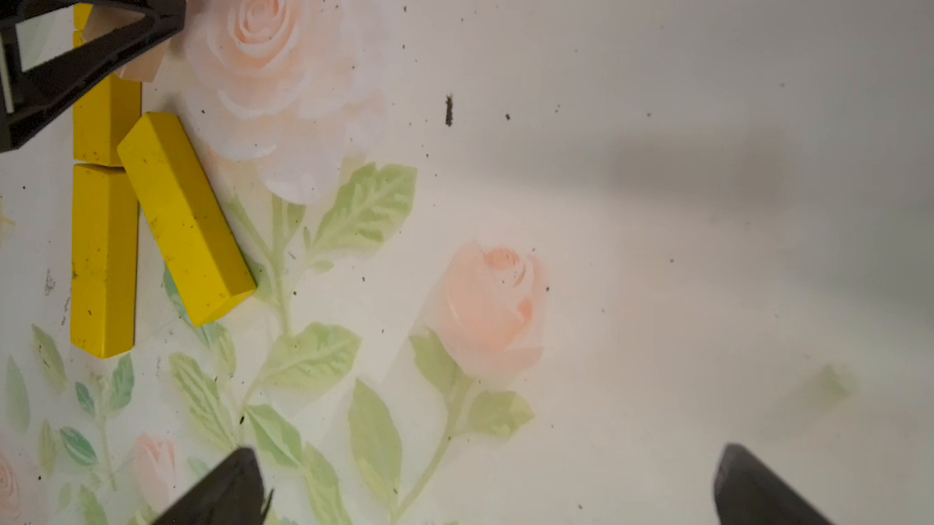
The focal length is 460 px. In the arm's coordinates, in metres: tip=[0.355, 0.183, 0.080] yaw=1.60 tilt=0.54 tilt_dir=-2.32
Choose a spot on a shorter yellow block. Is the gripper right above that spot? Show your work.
Shorter yellow block: at (202, 254)
Where the gripper would land: (572, 336)
Offset right in the image ≈ -0.163 m
Offset up in the image ≈ 0.017 m
Image right, in the arm's axes = (cos(yaw), sin(yaw)) = (cos(1.60), sin(1.60)) = (-0.029, 1.000)
Image up, in the arm's axes = (-sin(yaw), cos(yaw)) = (-1.000, -0.029)
Move = offset right × image right + offset up × image up = -0.163 × (-0.029, 1.000) + 0.017 × (-1.000, -0.029) = (-0.012, -0.163) m
Goal = tip + move = (0.355, 0.183) + (-0.012, -0.163) = (0.343, 0.020) m
Distance to move = √((-0.012)² + (-0.163)²) = 0.163 m
Lined up (within 0.02 m)? 0.163 ≥ 0.02, so no
